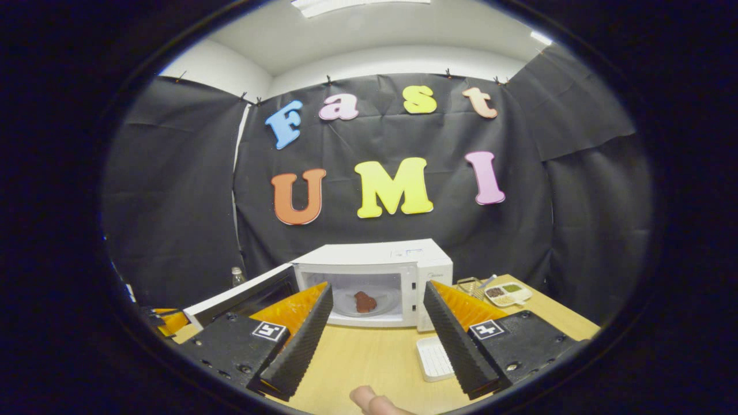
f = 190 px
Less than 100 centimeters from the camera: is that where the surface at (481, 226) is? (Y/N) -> Y
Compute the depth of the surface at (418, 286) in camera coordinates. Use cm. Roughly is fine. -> Depth: 40 centimeters.
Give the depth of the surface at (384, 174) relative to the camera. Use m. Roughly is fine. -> That's 0.90 meters.
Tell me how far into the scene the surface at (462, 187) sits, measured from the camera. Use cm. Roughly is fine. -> Roughly 82 centimeters.
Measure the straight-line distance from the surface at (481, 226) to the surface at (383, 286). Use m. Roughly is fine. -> roughly 0.56 meters
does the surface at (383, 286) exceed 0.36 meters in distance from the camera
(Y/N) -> Y
